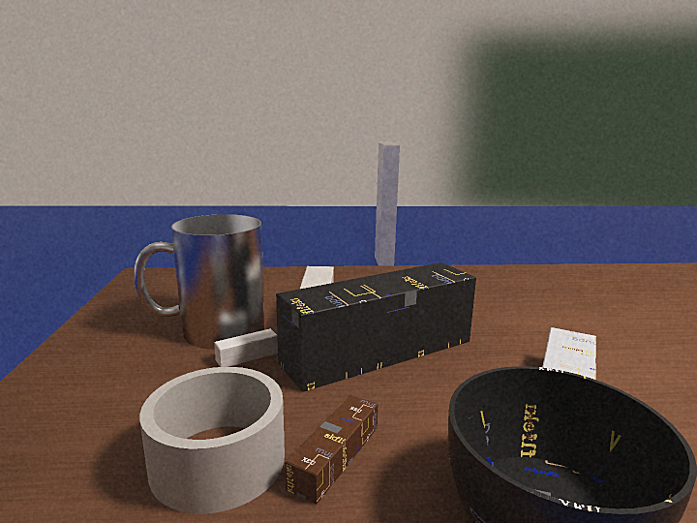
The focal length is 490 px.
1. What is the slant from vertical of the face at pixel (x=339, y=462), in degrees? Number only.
0
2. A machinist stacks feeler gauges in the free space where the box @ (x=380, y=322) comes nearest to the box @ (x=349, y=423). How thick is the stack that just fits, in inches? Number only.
2
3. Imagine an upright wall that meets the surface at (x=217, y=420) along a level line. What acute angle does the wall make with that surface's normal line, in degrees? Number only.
90
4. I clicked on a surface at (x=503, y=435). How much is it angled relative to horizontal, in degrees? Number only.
69
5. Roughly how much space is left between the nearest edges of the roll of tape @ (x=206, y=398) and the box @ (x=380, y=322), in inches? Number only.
2
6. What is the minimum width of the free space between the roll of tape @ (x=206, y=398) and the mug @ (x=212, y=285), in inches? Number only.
5
